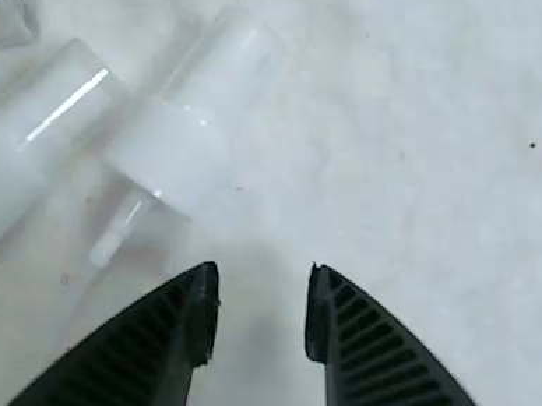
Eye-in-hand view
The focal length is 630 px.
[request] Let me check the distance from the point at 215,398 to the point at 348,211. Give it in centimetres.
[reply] around 5.2 cm
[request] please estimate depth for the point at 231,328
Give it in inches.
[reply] around 5.6 in
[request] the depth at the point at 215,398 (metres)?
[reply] around 0.140 m
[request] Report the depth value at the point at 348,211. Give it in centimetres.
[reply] around 14.6 cm
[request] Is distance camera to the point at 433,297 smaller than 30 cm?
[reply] yes
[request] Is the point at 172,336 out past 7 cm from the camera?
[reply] yes
